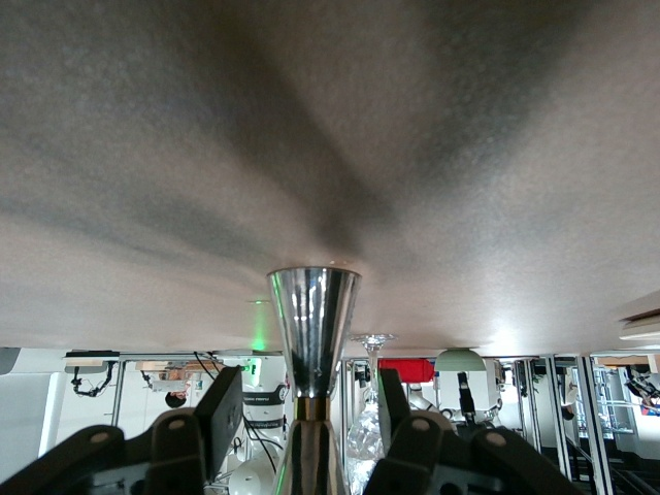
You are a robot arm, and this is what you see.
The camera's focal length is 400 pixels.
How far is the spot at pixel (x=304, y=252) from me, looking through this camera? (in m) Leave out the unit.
0.134
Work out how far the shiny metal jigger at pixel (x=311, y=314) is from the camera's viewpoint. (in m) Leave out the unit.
0.153
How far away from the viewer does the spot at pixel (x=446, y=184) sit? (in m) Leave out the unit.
0.085
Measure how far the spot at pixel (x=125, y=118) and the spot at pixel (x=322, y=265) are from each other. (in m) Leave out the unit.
0.098
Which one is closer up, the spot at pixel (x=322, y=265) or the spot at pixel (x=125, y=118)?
spot at pixel (x=125, y=118)
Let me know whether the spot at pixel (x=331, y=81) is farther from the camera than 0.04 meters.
yes
